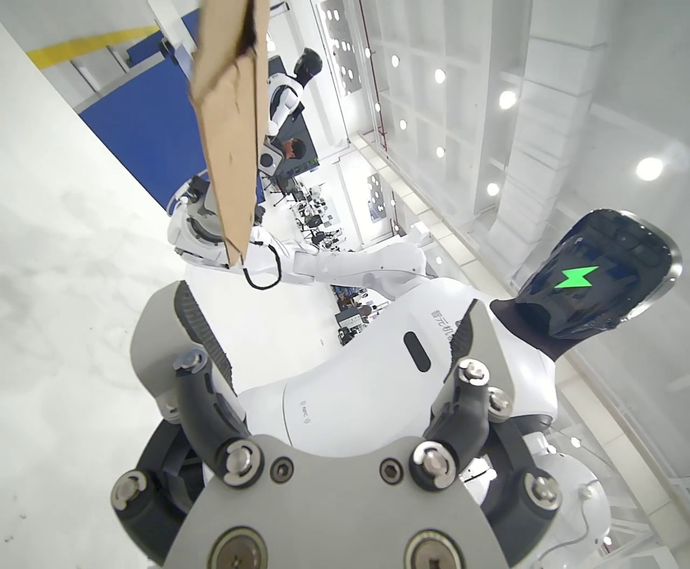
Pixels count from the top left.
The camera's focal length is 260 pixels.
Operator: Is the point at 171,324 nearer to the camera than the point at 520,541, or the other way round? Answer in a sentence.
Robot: The point at 520,541 is closer.
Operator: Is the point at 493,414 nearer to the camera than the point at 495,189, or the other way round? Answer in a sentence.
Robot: The point at 493,414 is closer.
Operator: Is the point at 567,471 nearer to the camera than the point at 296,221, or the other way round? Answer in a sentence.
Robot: The point at 567,471 is closer.
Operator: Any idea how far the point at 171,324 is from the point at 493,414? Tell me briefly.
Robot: About 112 millimetres, straight-line.
